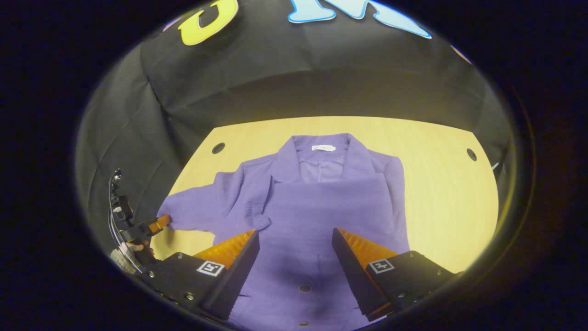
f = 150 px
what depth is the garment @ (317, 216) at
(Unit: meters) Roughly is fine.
about 0.24 meters

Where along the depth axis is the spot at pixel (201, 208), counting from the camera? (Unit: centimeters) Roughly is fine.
about 32 centimeters

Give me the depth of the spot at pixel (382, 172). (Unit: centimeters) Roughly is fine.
about 25 centimeters

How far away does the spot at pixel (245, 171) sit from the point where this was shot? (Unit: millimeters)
about 368 millimeters

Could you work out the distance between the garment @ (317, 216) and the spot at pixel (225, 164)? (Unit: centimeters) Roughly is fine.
about 33 centimeters

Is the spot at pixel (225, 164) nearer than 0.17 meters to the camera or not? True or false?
false

